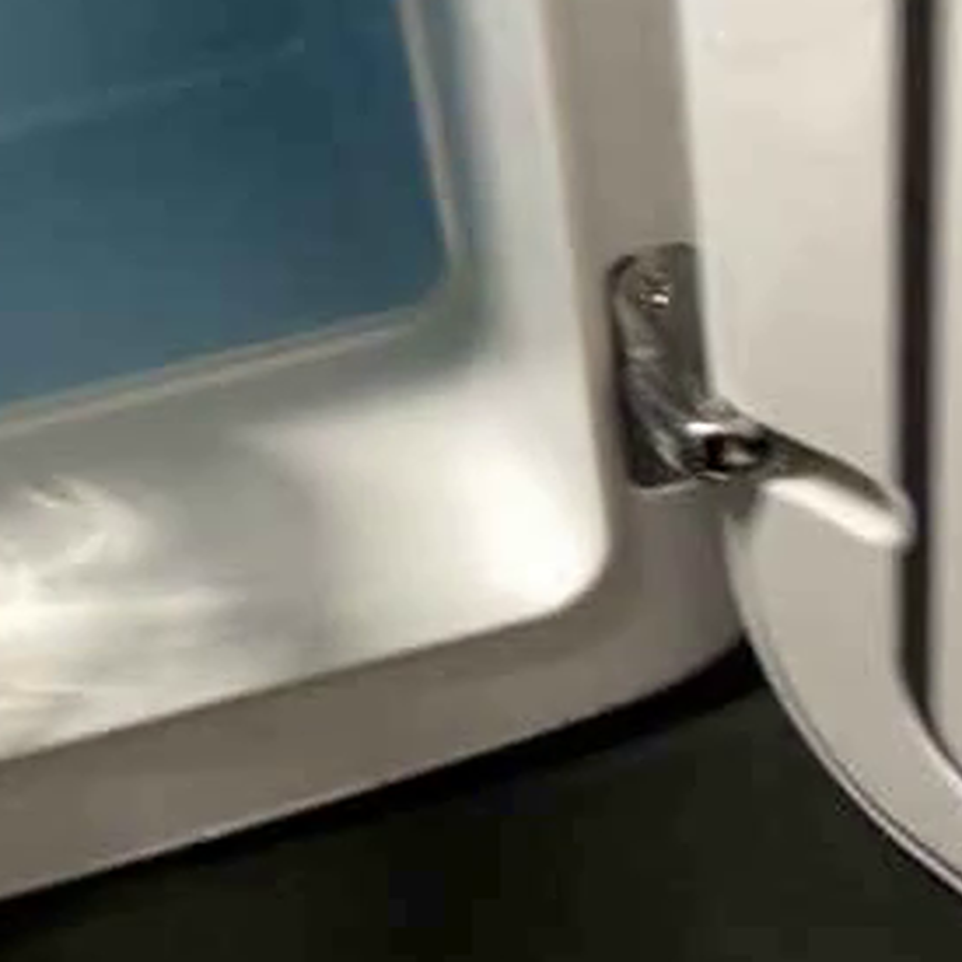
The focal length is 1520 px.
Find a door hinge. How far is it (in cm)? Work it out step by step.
Pixel: (687, 435)
Edges: (671, 248), (708, 479)
Size in the image = √((708 − 671)² + (479 − 248)²) = 234 px
Real size ≈ 2.8 cm
Distance = focal length × real size / size in the image = 1520 × 2.8 / 234 = 18.2 cm
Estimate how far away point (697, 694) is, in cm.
22.2
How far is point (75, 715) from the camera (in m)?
0.21
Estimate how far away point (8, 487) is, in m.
0.25
